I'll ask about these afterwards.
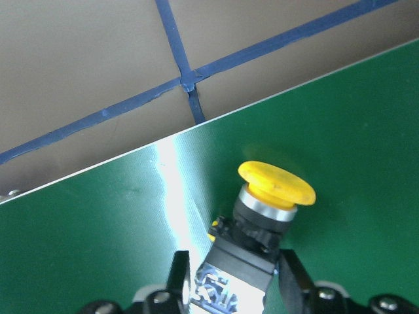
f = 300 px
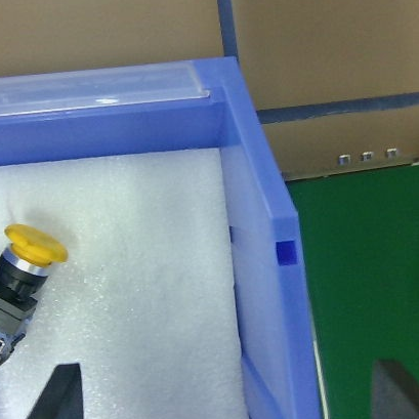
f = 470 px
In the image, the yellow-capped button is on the left.
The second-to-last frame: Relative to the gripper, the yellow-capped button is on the right.
